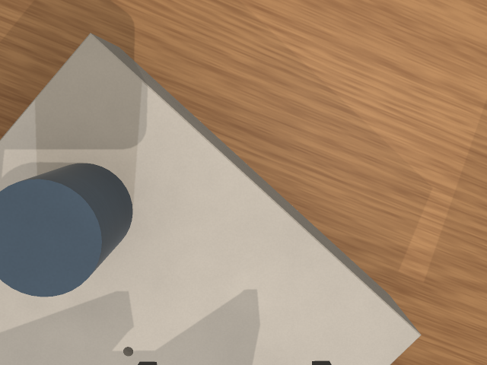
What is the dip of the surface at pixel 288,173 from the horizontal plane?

approx. 0 degrees

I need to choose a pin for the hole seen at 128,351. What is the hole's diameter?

approx. 4 mm

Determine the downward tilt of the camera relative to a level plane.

approx. 81 degrees

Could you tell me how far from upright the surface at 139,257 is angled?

approx. 90 degrees

